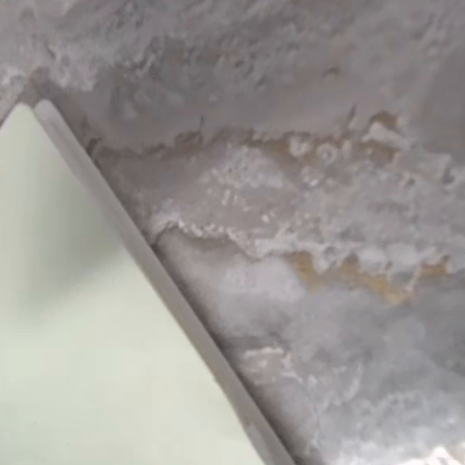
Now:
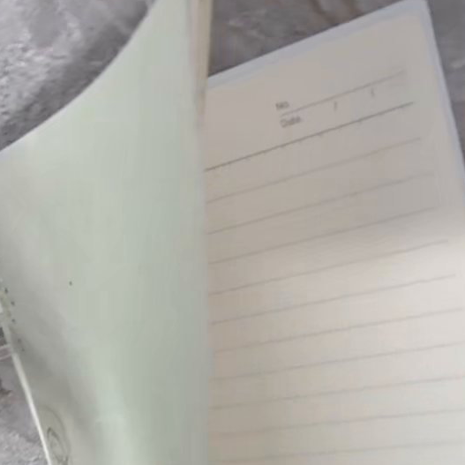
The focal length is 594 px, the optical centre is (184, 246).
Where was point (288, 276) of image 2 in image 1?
out of view
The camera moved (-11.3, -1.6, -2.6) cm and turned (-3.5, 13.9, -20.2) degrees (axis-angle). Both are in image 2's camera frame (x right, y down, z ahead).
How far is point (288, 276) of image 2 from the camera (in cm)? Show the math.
Same point in image 1: out of view, so can't triangulate
Estimated depth ~ 16.0 cm
